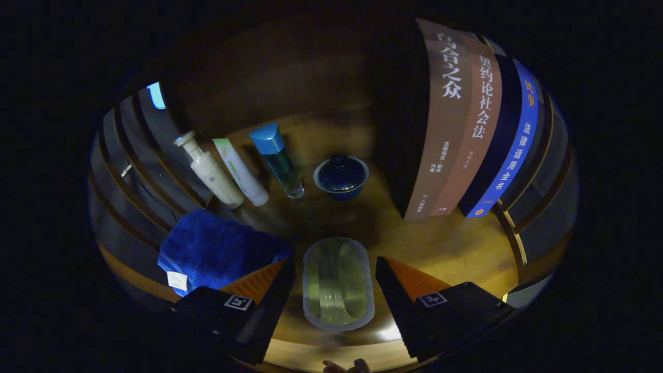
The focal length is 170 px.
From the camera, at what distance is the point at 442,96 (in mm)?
78

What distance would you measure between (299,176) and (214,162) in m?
0.159

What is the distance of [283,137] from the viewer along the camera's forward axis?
0.907 ft

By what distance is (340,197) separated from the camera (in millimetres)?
232

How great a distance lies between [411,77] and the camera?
0.097m

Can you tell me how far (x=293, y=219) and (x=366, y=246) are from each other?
0.115m

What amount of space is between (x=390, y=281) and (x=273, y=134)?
0.206 m

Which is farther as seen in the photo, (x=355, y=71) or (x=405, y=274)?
(x=355, y=71)

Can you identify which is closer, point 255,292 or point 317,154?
point 255,292

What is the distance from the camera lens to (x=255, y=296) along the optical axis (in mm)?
76

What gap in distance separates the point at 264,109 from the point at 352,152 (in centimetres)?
18.1

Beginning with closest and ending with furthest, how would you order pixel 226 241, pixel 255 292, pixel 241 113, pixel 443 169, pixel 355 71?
pixel 255 292
pixel 443 169
pixel 226 241
pixel 355 71
pixel 241 113

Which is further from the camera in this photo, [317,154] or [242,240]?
[317,154]

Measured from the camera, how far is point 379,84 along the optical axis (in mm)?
198

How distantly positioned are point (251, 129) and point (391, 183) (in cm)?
26.6

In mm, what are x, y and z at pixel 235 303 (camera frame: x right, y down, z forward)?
(-52, 66, 58)

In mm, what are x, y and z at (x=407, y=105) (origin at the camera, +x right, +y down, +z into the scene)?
(68, -95, 130)

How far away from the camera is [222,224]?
17.9 centimetres

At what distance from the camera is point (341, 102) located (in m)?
0.227

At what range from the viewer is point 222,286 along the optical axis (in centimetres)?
11.9

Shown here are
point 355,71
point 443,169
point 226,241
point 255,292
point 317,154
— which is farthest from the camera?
point 317,154

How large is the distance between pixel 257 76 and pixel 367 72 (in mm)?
165

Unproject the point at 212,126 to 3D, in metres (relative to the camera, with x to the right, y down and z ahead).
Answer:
(-0.234, -0.147, 0.234)
